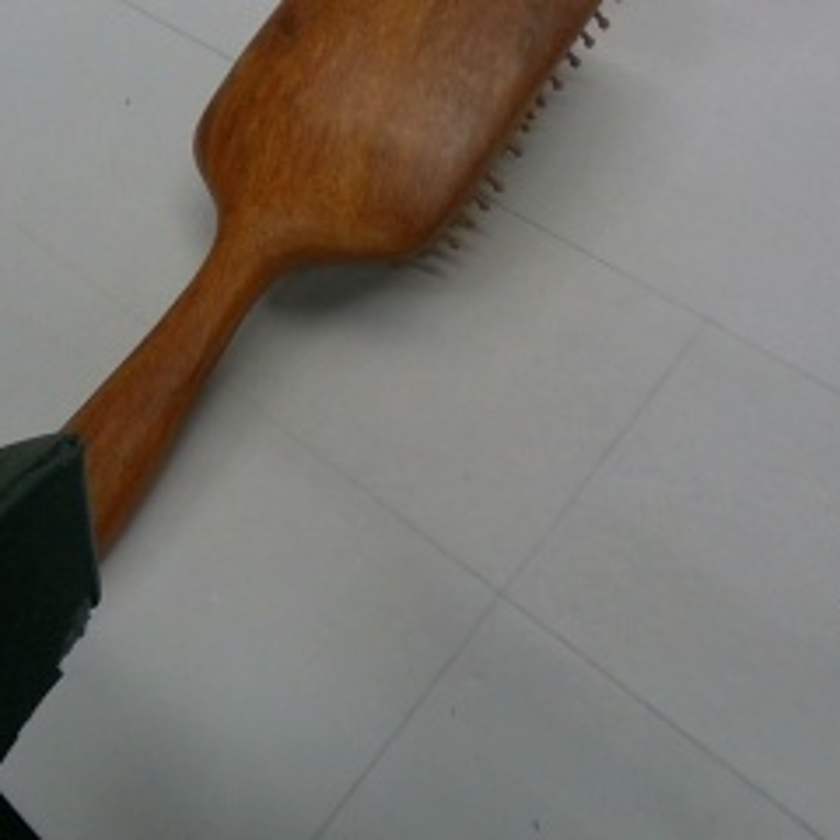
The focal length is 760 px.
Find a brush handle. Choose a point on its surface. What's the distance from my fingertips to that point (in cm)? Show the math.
Where the fingertips would meet: at (457, 463), depth ≈ 11.2 cm
Brush handle: at (127, 421), depth ≈ 18.9 cm
Ahead = object depth − fingertip depth = 18.9 − 11.2 = 7.7 cm
Right of the fingertips ≈ -7.6 cm
Down from the fingertips ≈ -0.6 cm
Distance = √(ahead² + right² + down²) = √(7.7² + (-7.6)² + (-0.6)²) = 10.8 cm
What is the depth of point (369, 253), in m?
0.189
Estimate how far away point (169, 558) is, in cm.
19.6
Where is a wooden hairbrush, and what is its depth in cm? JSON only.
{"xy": [369, 106], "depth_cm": 19.0}
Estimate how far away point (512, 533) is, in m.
0.188
